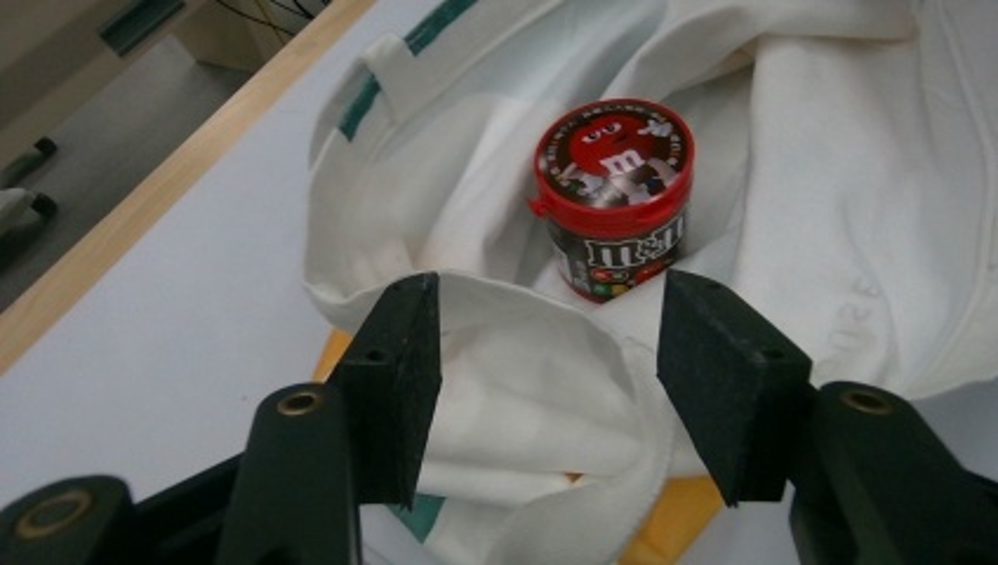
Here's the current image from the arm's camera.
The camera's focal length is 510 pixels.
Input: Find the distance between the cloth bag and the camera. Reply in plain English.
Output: The cloth bag lies at roughly 9 inches from the camera.
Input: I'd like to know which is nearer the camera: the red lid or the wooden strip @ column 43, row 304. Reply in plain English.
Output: In this photo, of the red lid and the wooden strip @ column 43, row 304, the one closer to the camera is the red lid.
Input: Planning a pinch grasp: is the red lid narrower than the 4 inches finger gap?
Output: Yes
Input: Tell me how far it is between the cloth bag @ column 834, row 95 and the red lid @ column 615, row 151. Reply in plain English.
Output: The distance separating the cloth bag @ column 834, row 95 and the red lid @ column 615, row 151 is roughly 5 inches.
